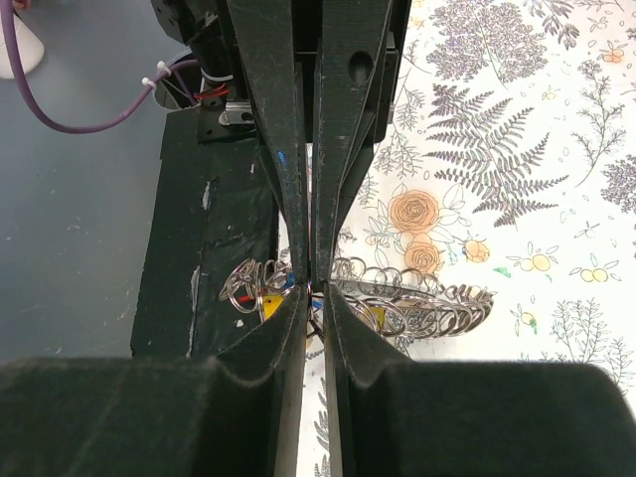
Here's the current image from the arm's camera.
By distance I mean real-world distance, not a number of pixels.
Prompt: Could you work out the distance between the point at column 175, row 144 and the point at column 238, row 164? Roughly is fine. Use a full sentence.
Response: As the crow flies, the point at column 175, row 144 to the point at column 238, row 164 is 8 cm.

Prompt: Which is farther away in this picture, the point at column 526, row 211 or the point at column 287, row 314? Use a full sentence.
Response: Of the point at column 526, row 211 and the point at column 287, row 314, the camera is farther from the point at column 526, row 211.

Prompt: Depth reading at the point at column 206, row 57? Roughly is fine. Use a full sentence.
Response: The point at column 206, row 57 has a depth from the camera of 39 cm.

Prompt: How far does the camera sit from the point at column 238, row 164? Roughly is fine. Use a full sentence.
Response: The distance from the camera to the point at column 238, row 164 is 38 cm.

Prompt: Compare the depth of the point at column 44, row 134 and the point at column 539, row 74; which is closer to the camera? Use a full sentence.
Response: Of the point at column 44, row 134 and the point at column 539, row 74, the camera is closer to the point at column 539, row 74.

